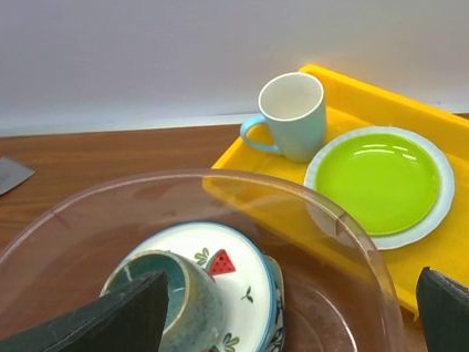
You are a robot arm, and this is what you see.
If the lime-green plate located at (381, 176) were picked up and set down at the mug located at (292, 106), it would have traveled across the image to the left.
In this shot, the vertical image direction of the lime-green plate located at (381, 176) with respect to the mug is down.
